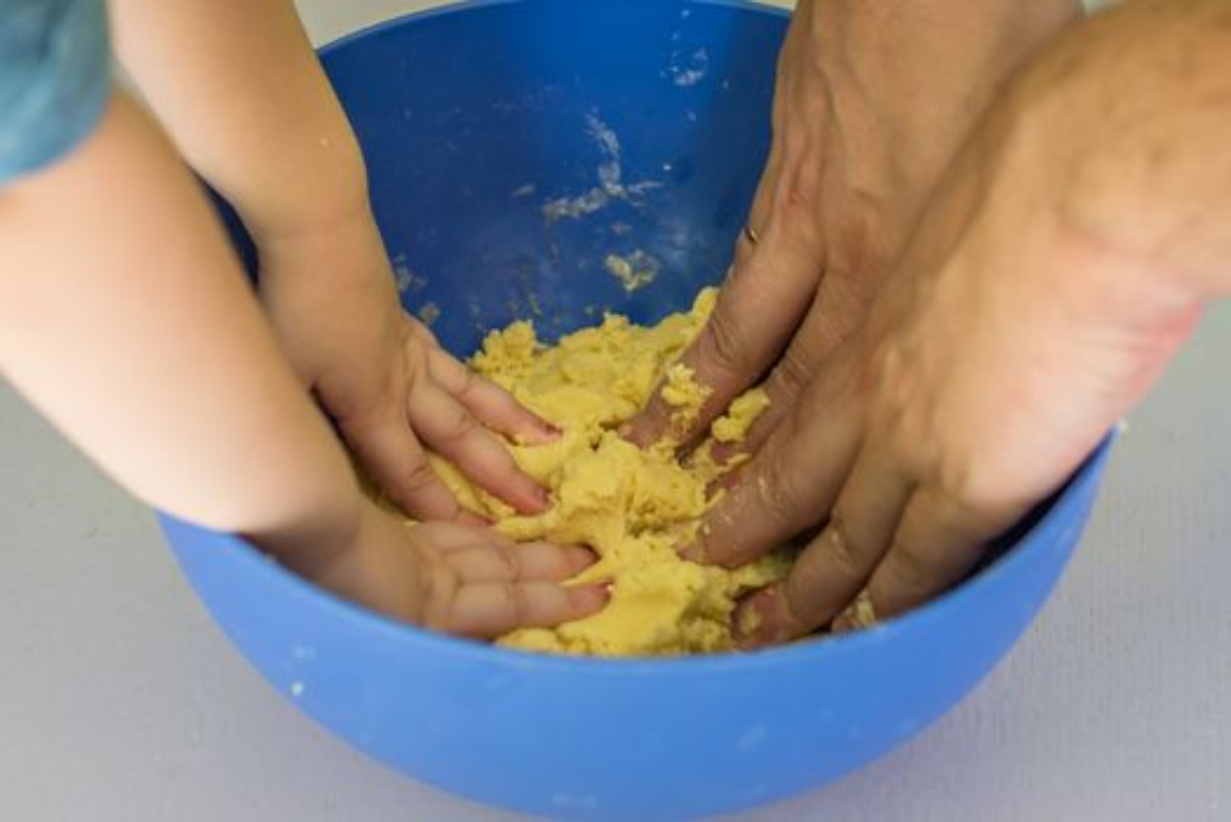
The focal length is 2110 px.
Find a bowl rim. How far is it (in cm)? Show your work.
Position in the image: (673, 665)
Edges: (172, 546), (1081, 524)
Size in pixels = √((1081 - 172)² + (546 - 524)²) = 909 px
Actual size ≈ 27.0 cm
Depth = focal length × actual size / size in pixels = 2110 × 27.0 / 909 = 62.7 cm
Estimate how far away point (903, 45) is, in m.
0.78
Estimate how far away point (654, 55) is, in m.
0.90
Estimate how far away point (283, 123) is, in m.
0.73
